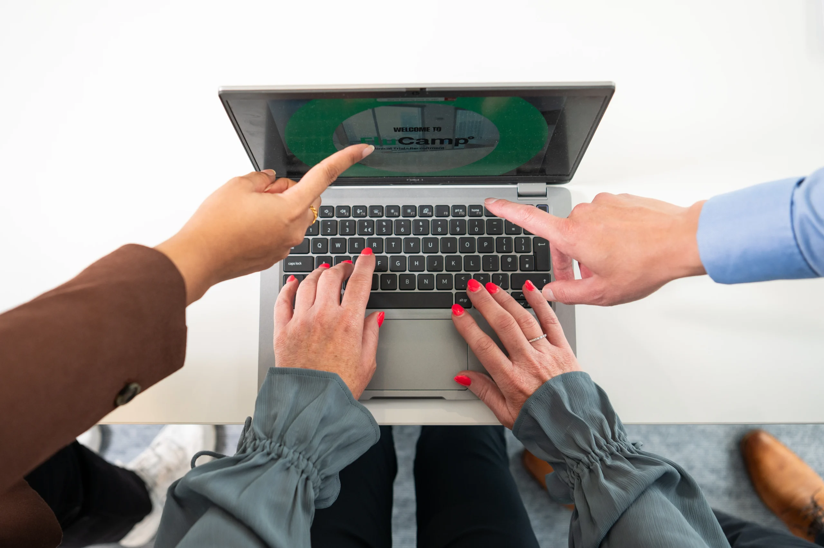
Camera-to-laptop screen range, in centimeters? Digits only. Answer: 47.5
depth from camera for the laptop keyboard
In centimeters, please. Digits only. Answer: 51.6
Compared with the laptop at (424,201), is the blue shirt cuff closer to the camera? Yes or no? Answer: Yes
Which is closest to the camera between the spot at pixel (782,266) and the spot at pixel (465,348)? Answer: spot at pixel (782,266)
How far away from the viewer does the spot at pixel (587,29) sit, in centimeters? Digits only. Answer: 54.7
